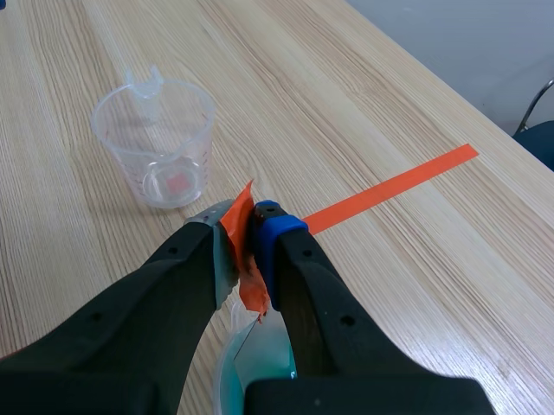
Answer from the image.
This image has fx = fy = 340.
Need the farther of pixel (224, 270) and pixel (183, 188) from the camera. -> pixel (183, 188)
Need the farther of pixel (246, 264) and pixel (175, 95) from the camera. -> pixel (175, 95)
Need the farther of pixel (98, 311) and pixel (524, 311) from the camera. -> pixel (524, 311)
